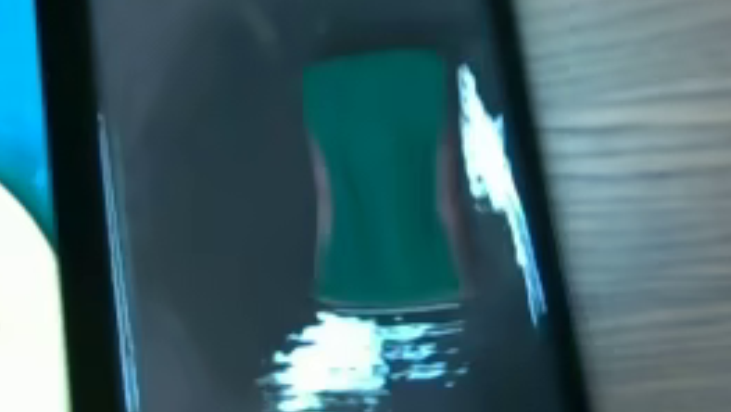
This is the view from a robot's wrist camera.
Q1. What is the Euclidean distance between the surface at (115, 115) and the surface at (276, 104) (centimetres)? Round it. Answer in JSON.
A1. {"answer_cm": 7}

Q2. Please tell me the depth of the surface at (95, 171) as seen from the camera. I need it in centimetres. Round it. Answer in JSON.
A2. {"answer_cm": 37}

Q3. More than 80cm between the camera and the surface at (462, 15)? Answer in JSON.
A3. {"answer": false}

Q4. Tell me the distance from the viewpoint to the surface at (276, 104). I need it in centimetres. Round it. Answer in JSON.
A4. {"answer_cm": 37}

